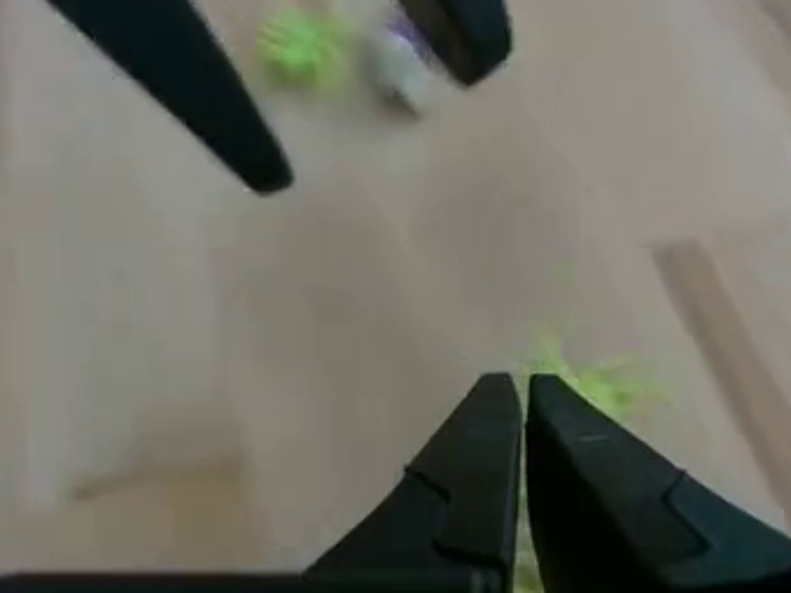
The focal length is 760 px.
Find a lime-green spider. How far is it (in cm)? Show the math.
Position in the image: (304, 38)
Opposite edges: (260, 49), (344, 49)
Apparent size = 344 − 260 = 84 px
Real size ≈ 2.1 cm
Distance = focal length × real size ÷ apparent size = 760 × 2.1 ÷ 84 = 19.0 cm
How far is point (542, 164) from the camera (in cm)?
16.8
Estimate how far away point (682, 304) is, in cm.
15.0
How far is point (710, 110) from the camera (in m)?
0.172
